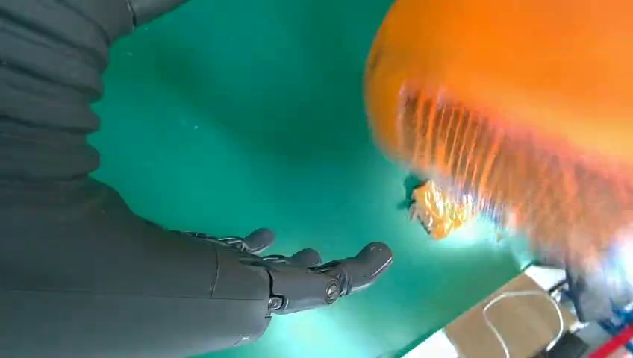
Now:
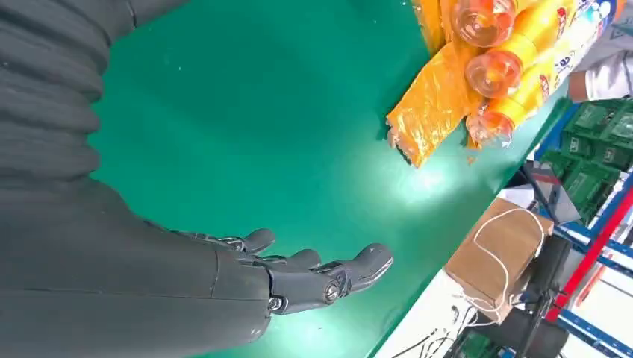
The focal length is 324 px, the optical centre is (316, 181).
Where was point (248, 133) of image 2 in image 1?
[257, 192]
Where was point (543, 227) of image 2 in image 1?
[564, 321]
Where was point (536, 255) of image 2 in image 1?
[547, 348]
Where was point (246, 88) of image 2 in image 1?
[264, 151]
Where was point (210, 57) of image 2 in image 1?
[230, 121]
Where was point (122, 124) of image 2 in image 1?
[127, 173]
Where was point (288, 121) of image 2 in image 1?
[303, 185]
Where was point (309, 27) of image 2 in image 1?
[346, 100]
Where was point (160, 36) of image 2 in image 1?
[180, 97]
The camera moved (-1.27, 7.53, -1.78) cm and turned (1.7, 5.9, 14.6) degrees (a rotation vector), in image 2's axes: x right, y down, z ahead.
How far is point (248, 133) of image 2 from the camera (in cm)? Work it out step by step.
In image 1: (257, 192)
Lens distortion: small
Corrected for the turn = (257, 192) rotated by (-1.7, -5.9, -14.6) degrees = (228, 221)
Shift in y = 221 - 133 = 88 px
Pixels from centre = 221 - 181 = 40 px
Depth = (focal length * move down - pixels from centre * move ahead) / shift = (324 * 7.53 - 40 * (-1.78)) / 88 = (2439.72 - (-71.2)) / 88 = 2510.92 / 88 = 28.5 cm
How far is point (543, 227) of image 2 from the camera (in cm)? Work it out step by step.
In image 1: (564, 321)
Lens distortion: small
Corrected for the turn = (564, 321) rotated by (-1.7, -5.9, -14.6) degrees = (543, 263)
Shift in y = 263 - 227 = 36 px
Pixels from centre = 263 - 181 = 82 px
Depth = (focal length * move down - pixels from centre * move ahead) / shift = (324 * 7.53 - 82 * (-1.78)) / 36 = (2439.72 - (-145.96)) / 36 = 2585.68 / 36 = 71.8 cm
